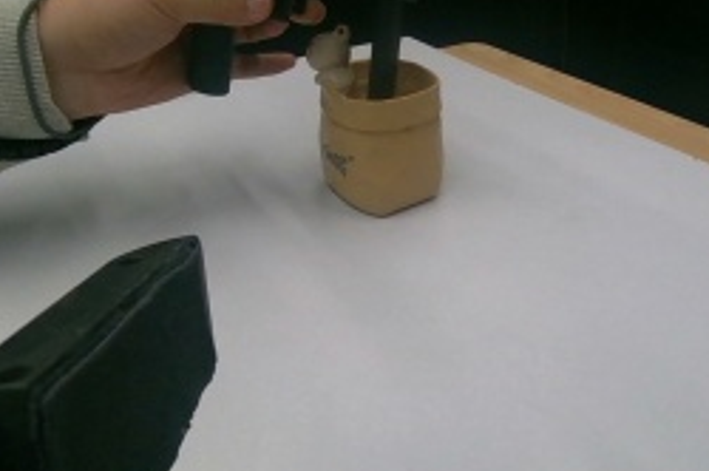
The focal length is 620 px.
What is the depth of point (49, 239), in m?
0.363
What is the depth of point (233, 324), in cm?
30.1
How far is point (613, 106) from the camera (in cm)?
58.5
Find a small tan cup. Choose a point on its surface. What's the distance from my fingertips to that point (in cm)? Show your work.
Where the fingertips would meet: pixel (487, 254), depth ≈ 11.2 cm
Small tan cup: pixel (378, 134), depth ≈ 35.6 cm
Forward = object depth - fingertip depth = 35.6 - 11.2 = 24.4 cm
Right of the fingertips ≈ -4.3 cm
Down from the fingertips ≈ -5.5 cm
Total distance = √(forward² + right² + down²) = √(24.4² + (-4.3)² + (-5.5)²) = 25.4 cm
